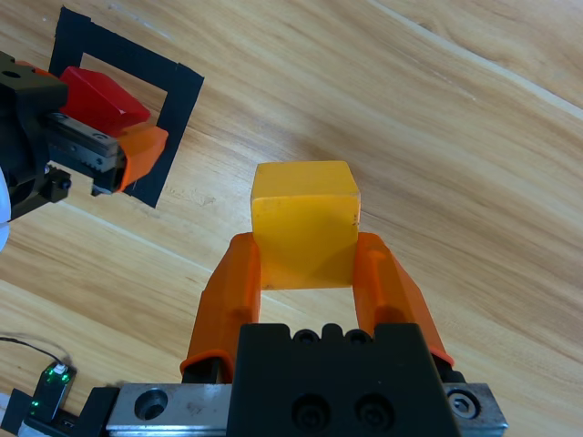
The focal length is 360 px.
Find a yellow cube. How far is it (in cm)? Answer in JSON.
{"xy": [304, 202], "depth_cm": 12.6}
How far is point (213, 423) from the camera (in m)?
0.073
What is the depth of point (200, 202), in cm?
26.6
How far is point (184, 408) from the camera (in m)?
0.076
